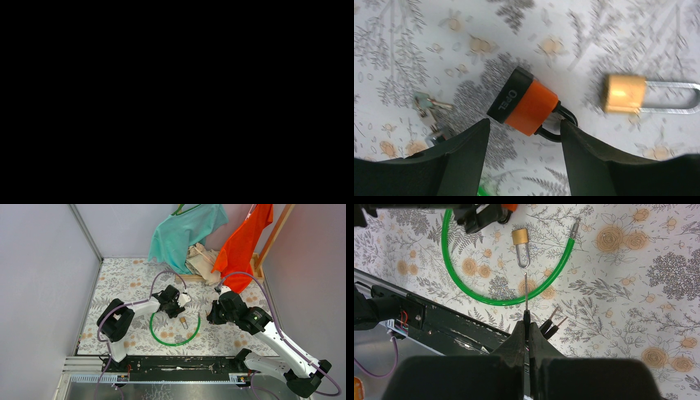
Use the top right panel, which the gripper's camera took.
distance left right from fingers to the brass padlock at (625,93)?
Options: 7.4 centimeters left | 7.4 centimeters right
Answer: 7.4 centimeters right
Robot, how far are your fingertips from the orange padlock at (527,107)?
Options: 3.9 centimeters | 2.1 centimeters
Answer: 2.1 centimeters
